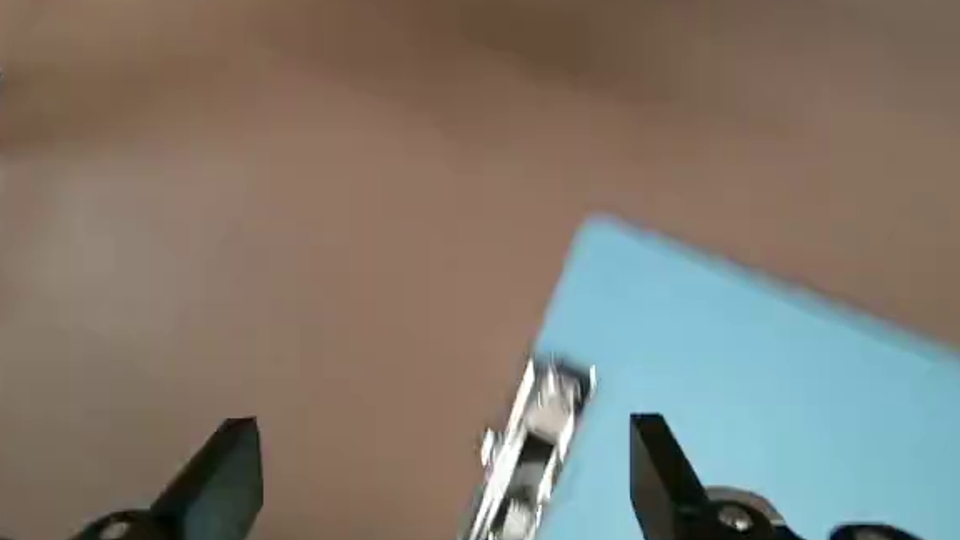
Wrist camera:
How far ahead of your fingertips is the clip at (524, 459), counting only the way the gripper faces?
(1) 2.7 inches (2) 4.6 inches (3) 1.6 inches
(2) 4.6 inches
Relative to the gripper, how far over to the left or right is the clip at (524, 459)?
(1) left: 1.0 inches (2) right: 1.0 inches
(2) right: 1.0 inches
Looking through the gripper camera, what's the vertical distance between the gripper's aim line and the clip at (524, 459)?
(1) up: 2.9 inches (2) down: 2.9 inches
(2) down: 2.9 inches
